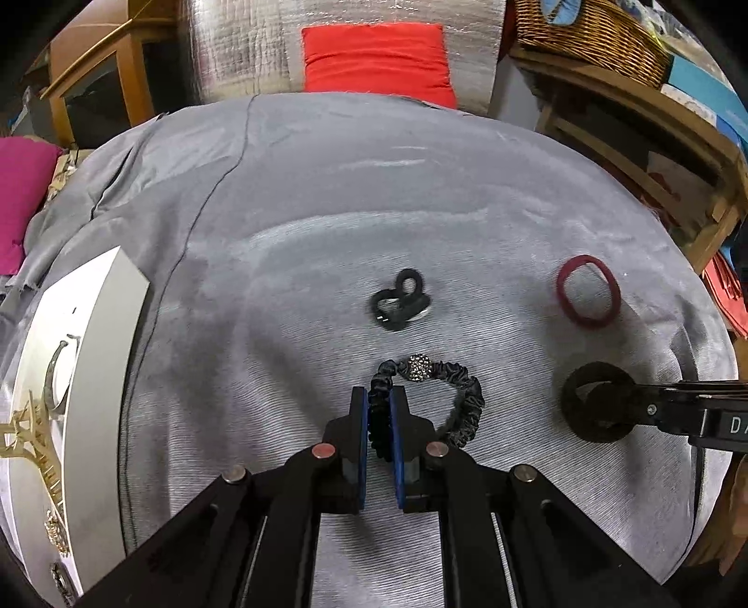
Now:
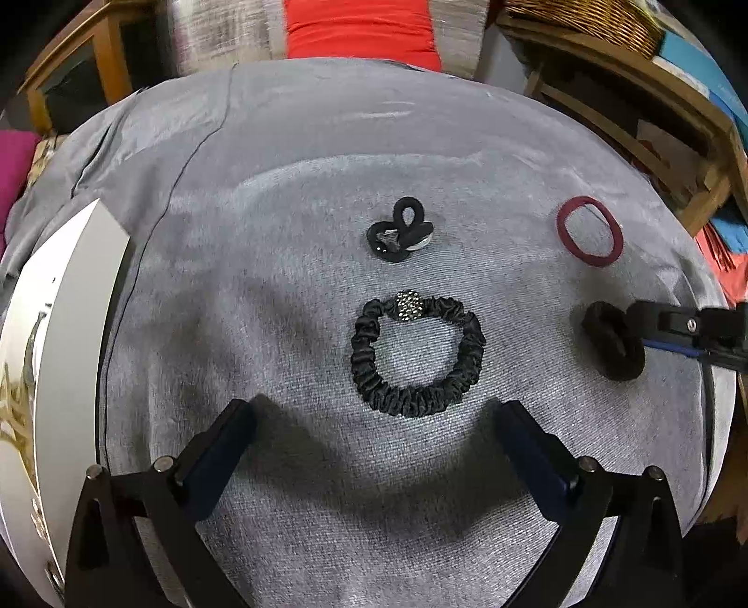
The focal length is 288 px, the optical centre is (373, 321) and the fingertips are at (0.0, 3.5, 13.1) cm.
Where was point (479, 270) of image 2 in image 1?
[474, 338]
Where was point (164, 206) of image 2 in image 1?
[181, 249]
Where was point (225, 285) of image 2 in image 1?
[238, 341]
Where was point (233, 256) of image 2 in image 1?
[246, 312]
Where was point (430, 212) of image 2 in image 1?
[430, 279]
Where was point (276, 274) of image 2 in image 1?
[284, 337]
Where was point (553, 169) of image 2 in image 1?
[558, 222]
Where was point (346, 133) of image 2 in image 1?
[358, 183]
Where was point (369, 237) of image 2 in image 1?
[372, 305]
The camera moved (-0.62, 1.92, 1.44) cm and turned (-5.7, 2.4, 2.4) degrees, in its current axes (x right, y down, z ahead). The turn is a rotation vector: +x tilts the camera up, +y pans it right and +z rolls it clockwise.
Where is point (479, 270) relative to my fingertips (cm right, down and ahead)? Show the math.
In image 1: (474, 338)
Lens distortion: too large to triangulate
Estimated depth ≈ 14.1 cm
Right of the camera ≈ 5.5 cm
Down from the camera ≈ -2.7 cm
From the fingertips = (right, down, depth) − fingertips = (5.5, -2.7, 14.1) − (0.0, 3.5, 13.1) = (5.5, -6.2, 1.0) cm
Would closing now pinch that exact spot? no
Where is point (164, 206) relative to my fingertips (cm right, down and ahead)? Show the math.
In image 1: (181, 249)
Lens distortion: too large to triangulate
Estimated depth ≈ 18.1 cm
Right of the camera ≈ -17.7 cm
Down from the camera ≈ -9.7 cm
From the fingertips = (right, down, depth) − fingertips = (-17.7, -9.7, 18.1) − (0.0, 3.5, 13.1) = (-17.7, -13.2, 5.0) cm
Would closing now pinch that exact spot? no
